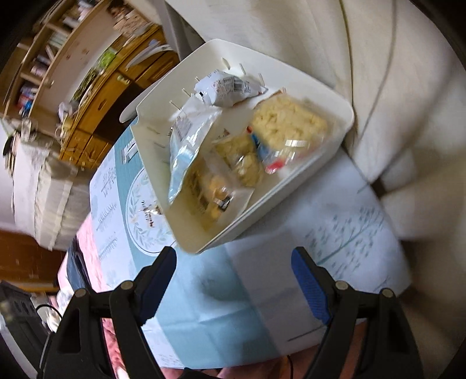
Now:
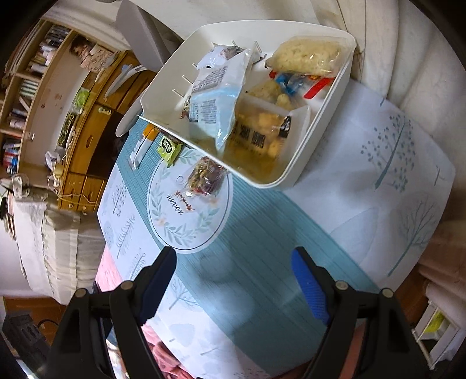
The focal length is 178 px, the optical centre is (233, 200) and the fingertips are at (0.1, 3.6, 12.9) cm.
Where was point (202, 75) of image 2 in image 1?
[188, 107]
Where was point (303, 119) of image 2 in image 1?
[244, 202]
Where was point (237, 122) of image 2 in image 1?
[195, 176]
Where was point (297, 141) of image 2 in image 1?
[233, 217]
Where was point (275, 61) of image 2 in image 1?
[251, 121]
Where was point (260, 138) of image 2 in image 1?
[205, 202]
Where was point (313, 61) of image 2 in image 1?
[279, 142]
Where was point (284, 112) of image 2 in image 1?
[232, 186]
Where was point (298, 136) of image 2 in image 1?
[236, 213]
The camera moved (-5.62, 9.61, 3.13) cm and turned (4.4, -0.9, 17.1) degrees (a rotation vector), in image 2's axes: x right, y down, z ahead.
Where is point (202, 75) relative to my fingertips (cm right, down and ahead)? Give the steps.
Match in image 1: (188, 107)
Lens distortion: too large to triangulate
Estimated depth ≈ 23.1 cm
Right of the camera ≈ -5.0 cm
Down from the camera ≈ -19.9 cm
From the fingertips = (right, down, depth) − fingertips = (-5.0, -19.9, 23.1) − (0.1, 3.6, 12.9) = (-5.1, -23.5, 10.2) cm
Between the fingers? no
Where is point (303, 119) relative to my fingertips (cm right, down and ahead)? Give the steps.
Match in image 1: (244, 202)
Lens distortion: too large to triangulate
Estimated depth ≈ 15.9 cm
Right of the camera ≈ 7.1 cm
Down from the camera ≈ -8.3 cm
From the fingertips = (right, down, depth) − fingertips = (7.1, -8.3, 15.9) − (0.1, 3.6, 12.9) = (7.0, -11.9, 3.0) cm
Between the fingers? no
